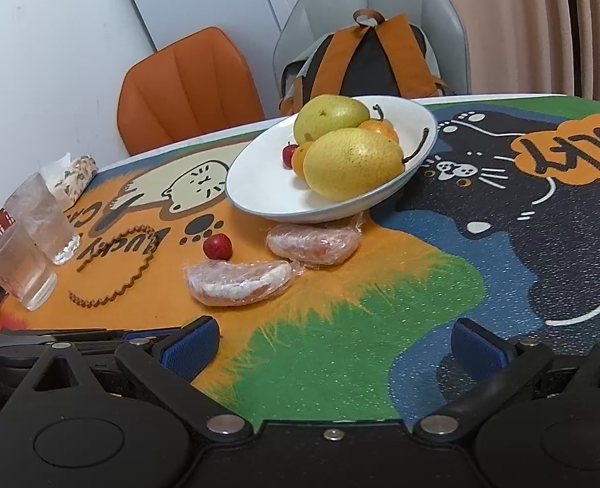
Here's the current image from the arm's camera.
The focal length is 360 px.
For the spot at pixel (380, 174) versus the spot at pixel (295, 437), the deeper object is the spot at pixel (380, 174).
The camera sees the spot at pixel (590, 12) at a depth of 825 millimeters.
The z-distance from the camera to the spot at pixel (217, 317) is 277 millimeters.
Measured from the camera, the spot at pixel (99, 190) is 632 millimeters away.
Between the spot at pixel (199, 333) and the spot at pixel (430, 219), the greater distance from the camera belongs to the spot at pixel (430, 219).
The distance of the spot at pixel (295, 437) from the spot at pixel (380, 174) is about 236 millimeters.
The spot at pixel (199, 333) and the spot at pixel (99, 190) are 640 millimeters apart.
